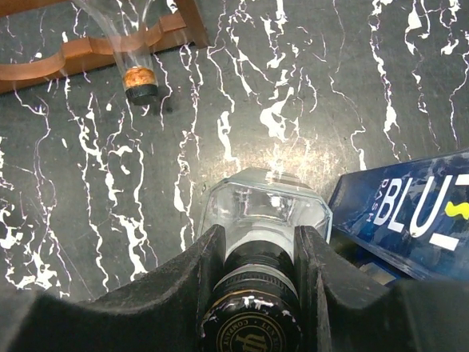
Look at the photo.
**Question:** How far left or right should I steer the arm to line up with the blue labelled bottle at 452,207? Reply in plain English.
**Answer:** Roughly 7.3 cm right.

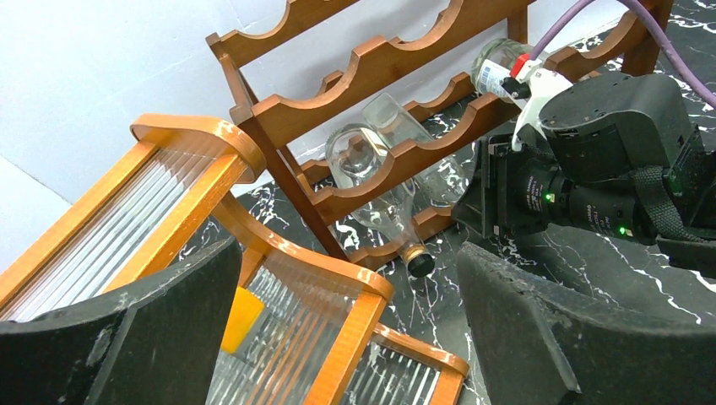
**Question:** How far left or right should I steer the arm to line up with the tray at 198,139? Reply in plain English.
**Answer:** Roughly 8.0 cm left.

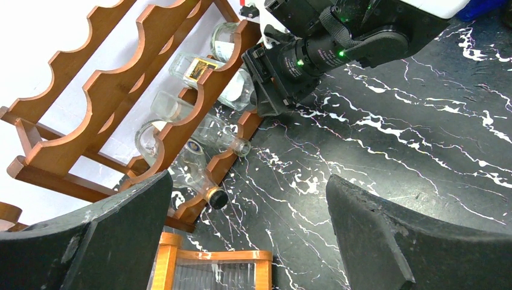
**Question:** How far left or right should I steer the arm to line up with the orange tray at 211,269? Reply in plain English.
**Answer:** Roughly 5.8 cm left.

